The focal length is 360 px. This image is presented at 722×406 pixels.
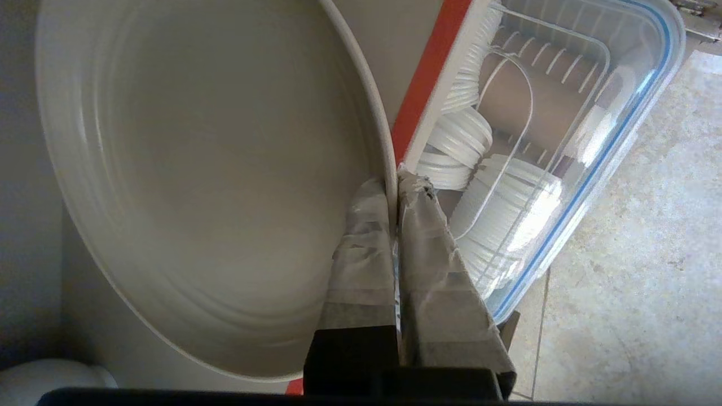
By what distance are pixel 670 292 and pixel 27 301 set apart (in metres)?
0.760

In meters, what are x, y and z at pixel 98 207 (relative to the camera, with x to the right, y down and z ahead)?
(-0.140, 0.001, 0.192)

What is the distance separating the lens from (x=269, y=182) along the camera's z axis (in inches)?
6.80

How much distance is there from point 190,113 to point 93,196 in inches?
2.81

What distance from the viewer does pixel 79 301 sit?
1.067ft

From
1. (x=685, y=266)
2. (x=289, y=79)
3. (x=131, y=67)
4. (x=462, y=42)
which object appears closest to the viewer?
(x=462, y=42)

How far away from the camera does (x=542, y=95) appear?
11.56 inches

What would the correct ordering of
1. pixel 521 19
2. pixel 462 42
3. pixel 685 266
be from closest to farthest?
pixel 462 42 < pixel 521 19 < pixel 685 266

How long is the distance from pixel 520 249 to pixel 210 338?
24.7 cm

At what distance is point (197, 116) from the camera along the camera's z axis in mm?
177

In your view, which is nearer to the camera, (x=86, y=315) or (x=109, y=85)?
(x=109, y=85)

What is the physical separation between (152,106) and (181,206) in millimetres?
53

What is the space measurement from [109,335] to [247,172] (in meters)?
0.245

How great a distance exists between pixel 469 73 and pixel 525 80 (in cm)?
5.2

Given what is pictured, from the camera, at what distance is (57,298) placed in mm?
341

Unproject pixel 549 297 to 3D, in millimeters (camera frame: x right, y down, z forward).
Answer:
(312, 151, 596)

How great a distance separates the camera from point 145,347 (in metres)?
0.281

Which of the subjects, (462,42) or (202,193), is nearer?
(462,42)

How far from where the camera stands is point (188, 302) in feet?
0.621

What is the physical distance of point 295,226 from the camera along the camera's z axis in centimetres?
17.3

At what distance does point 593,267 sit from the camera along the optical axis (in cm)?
55.3

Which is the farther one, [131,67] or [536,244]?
[536,244]

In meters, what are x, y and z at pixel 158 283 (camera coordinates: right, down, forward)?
(-0.108, 0.041, 0.192)
